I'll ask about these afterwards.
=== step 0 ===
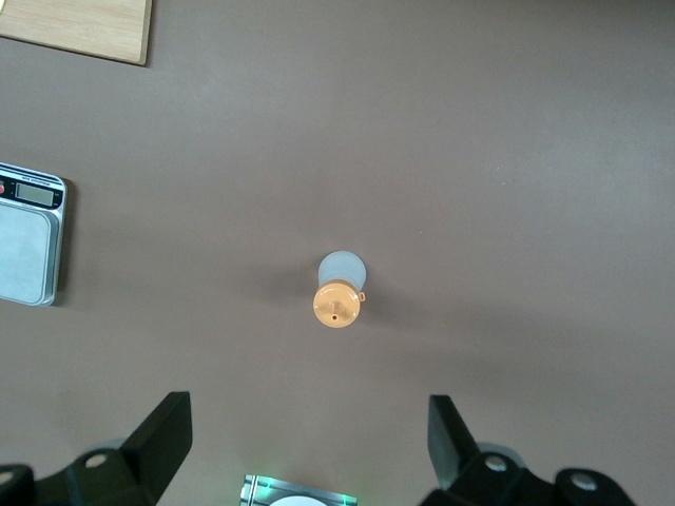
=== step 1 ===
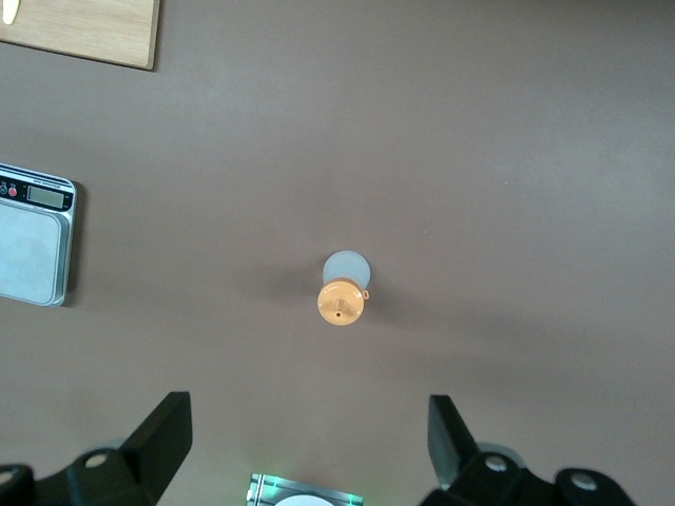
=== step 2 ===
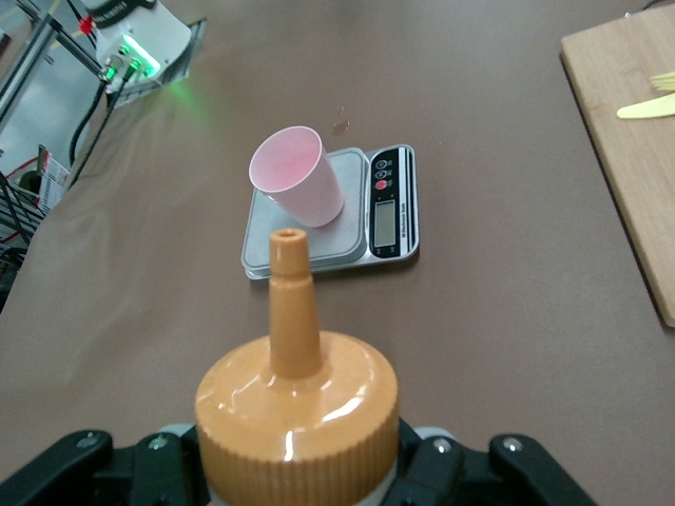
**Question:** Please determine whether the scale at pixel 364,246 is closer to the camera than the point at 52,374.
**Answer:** yes

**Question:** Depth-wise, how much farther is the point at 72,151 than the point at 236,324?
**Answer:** around 375 mm

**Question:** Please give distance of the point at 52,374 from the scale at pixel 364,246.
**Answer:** around 474 mm

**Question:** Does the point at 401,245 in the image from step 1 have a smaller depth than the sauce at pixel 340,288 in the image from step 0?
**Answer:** no

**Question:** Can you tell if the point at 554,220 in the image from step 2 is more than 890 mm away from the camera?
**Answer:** no

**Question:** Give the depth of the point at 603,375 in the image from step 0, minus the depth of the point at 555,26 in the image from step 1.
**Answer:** 85 mm

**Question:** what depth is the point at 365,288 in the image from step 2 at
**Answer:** around 421 mm

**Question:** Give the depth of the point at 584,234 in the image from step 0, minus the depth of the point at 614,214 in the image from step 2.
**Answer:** 231 mm

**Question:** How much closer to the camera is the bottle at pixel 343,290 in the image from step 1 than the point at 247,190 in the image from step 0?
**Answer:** 134 mm

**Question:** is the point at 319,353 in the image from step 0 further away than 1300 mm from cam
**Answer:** no

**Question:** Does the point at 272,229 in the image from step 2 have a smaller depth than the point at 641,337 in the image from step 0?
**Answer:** yes

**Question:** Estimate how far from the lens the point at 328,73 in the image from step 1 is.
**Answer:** around 570 mm

